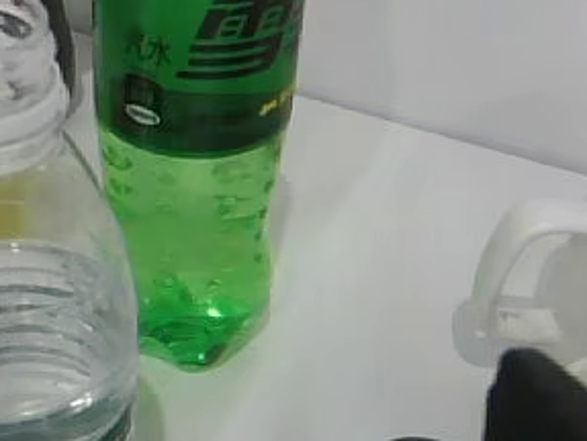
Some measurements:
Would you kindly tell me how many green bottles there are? One green bottle.
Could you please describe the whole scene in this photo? A green plastic soda bottle with a dark green label stands on a white surface, with part of a clear plastic bottle in front of it on the left. On the right is part of a white object with a loop-shaped handle. Dark shapes, probably parts of the gripper, show along the bottom edge.
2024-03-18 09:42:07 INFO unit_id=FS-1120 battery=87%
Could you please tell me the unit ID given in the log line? FS-1120
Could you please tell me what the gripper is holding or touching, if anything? The gripper does not appear to be holding anything in this view.
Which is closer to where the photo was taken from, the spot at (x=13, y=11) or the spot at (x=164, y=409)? spot at (x=13, y=11)
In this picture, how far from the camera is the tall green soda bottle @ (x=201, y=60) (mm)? 262
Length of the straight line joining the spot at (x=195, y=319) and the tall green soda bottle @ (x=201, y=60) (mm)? 101
